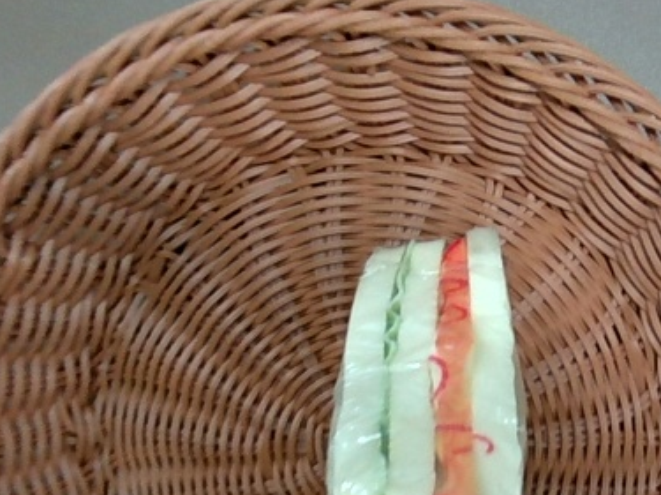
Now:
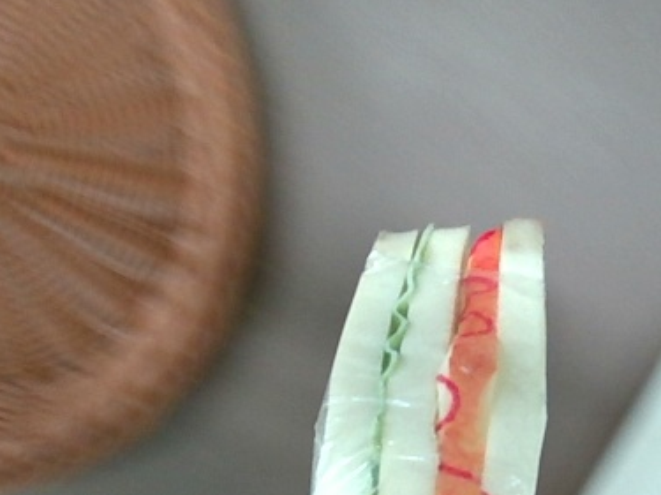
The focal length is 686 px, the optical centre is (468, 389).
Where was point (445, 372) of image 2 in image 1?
moved
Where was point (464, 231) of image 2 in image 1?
moved
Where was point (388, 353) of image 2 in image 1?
moved
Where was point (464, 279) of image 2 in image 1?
moved
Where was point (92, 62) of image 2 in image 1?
[554, 388]
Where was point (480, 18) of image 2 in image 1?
out of view
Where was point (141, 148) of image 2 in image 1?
[578, 484]
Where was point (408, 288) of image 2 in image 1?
moved
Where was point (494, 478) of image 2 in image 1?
moved
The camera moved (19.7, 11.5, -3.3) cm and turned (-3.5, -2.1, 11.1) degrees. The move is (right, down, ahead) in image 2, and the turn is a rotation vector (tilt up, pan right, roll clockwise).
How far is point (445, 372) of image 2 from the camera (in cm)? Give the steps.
In image 1: it moved, so can't triangulate
Depth ≈ 14.9 cm
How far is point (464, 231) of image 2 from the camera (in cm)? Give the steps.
In image 1: it moved, so can't triangulate
Depth ≈ 18.2 cm
